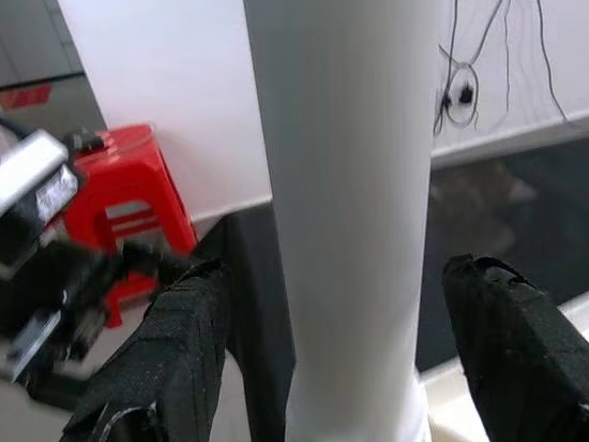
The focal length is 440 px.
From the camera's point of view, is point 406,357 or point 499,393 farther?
point 406,357

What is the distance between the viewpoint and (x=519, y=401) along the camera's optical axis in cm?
6.9

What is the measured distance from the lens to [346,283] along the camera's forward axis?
99 mm

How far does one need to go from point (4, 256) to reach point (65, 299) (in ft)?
0.113

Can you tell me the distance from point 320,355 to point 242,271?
0.707ft

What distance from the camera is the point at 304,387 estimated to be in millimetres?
127

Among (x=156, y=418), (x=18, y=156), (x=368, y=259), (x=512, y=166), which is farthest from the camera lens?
(x=512, y=166)

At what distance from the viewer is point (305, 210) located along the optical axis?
0.311ft

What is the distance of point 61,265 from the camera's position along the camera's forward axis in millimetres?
212

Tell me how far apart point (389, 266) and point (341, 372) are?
0.035 m

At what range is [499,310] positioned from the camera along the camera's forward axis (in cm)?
7.6

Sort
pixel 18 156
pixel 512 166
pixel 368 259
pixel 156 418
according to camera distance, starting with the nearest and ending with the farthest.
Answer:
pixel 156 418 < pixel 368 259 < pixel 18 156 < pixel 512 166

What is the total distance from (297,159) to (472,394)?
60mm

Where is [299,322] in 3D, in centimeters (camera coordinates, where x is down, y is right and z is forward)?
(2.7, 0.1, 11.5)

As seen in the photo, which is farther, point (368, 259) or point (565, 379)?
point (368, 259)

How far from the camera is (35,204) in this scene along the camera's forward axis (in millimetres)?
178

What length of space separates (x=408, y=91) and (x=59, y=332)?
193mm

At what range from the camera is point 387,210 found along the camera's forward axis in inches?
3.64

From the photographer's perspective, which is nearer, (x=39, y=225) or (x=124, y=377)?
(x=124, y=377)

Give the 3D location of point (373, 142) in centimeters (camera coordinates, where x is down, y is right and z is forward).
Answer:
(-1.5, 1.5, 8.5)

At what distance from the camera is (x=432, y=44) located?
0.082 metres

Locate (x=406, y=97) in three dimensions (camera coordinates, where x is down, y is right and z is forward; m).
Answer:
(-0.024, 0.021, 0.083)

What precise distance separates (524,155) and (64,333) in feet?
1.427
